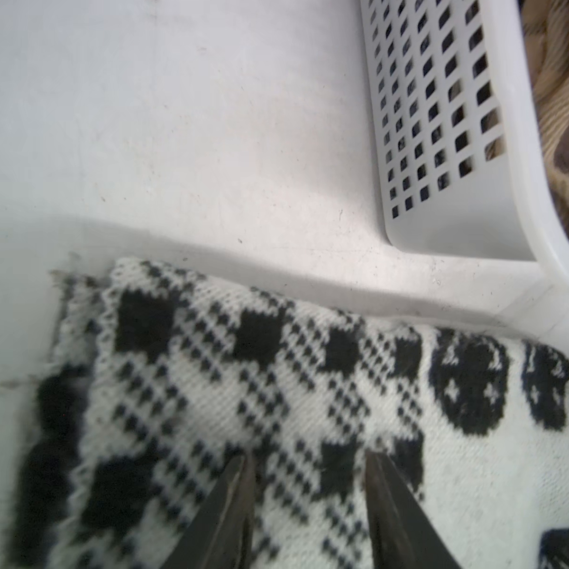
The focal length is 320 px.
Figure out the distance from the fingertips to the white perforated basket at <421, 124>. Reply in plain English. Straight-line range from the fingertips to the white perforated basket at <421, 124>: 15.1 cm.
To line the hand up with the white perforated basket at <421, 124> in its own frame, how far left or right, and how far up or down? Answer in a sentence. Aligning the claw with the white perforated basket at <421, 124> in the tool frame takes 6.3 cm right and 8.2 cm up.
